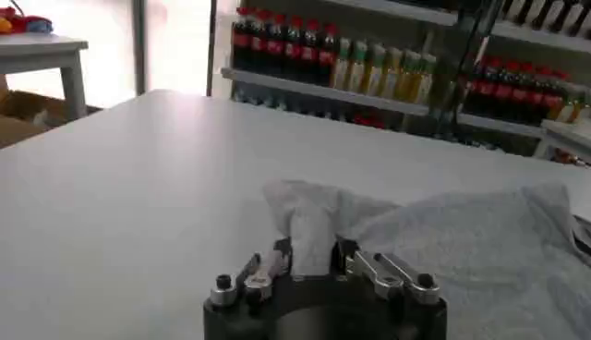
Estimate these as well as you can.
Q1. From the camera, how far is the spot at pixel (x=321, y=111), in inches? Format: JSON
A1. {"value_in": 59}

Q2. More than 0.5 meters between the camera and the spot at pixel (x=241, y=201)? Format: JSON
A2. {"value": false}

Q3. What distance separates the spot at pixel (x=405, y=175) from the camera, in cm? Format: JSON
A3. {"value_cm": 40}

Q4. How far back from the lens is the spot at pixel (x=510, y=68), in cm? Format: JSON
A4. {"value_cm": 126}

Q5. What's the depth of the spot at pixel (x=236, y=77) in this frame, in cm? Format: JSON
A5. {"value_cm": 127}

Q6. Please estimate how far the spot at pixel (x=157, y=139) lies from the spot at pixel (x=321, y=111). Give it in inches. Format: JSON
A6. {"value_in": 47}

